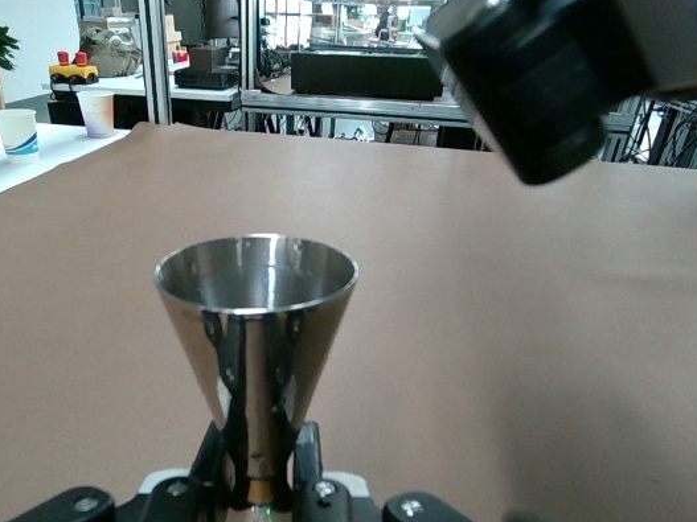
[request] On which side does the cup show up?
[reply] left
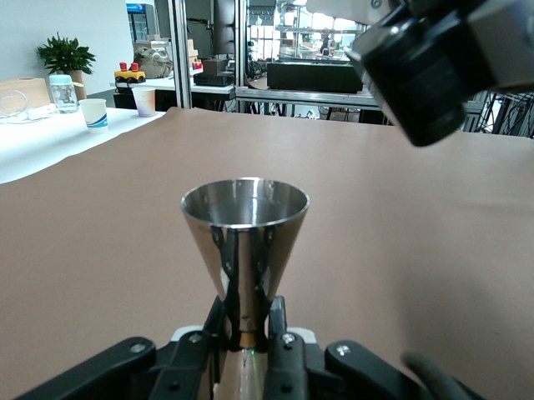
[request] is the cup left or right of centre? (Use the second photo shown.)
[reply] left
